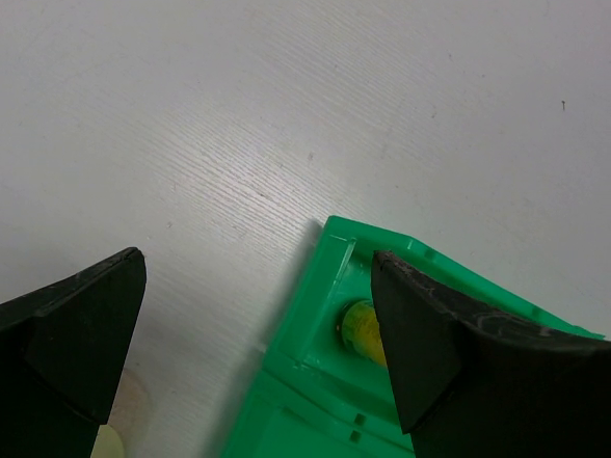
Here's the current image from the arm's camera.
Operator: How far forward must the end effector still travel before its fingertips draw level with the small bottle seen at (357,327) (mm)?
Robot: 38
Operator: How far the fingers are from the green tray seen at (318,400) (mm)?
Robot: 148
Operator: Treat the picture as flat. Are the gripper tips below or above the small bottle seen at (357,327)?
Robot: above
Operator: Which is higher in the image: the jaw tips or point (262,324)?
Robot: the jaw tips
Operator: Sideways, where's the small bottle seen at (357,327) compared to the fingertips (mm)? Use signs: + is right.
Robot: +67
